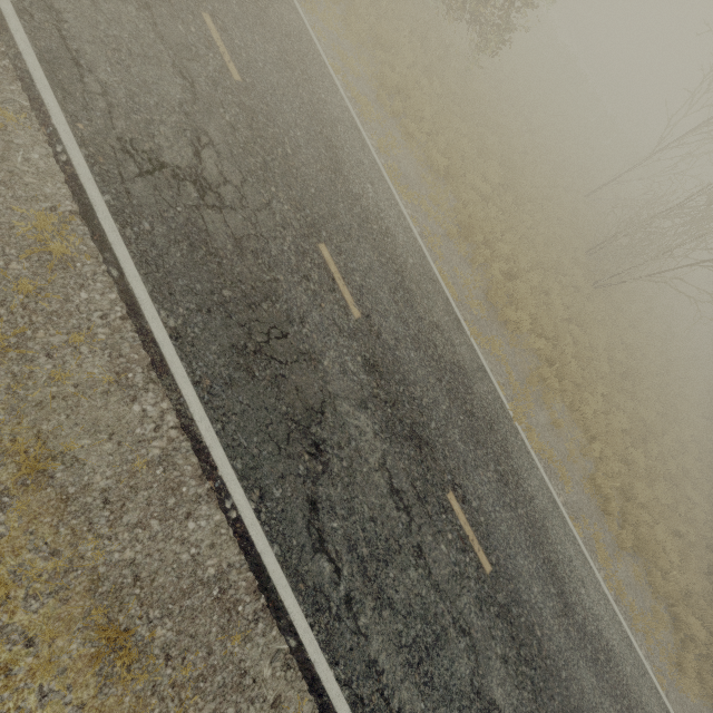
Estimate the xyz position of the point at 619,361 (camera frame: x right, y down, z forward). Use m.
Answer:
(12.01, 0.23, 16.25)

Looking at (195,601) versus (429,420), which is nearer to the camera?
(195,601)

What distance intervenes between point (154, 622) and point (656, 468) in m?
16.6

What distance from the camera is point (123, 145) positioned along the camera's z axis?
5.88 metres

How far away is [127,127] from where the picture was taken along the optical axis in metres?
6.02

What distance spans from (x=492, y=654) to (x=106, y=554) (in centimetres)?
680

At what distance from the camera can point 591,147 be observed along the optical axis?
89.9 ft

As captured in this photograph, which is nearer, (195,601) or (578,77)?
(195,601)

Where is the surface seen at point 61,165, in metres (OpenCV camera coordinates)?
(-4.43, -2.87, 5.36)

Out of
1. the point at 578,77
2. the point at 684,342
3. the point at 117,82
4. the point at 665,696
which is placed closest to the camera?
the point at 117,82

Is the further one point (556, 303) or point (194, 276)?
point (556, 303)

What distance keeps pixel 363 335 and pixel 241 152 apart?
4456 mm

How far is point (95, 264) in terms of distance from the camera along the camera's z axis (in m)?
5.21

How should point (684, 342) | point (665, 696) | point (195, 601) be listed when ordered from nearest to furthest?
point (195, 601), point (665, 696), point (684, 342)

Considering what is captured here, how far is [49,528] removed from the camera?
13.3 ft

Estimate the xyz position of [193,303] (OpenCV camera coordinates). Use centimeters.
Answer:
(-260, -84, 568)

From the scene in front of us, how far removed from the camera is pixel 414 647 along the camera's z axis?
584 cm

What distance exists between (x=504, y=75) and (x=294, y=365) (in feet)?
80.4

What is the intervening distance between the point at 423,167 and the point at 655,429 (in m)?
14.5

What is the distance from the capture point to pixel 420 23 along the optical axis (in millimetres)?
14852

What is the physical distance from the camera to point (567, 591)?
27.9 feet

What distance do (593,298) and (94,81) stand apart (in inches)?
755

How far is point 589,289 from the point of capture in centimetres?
1603
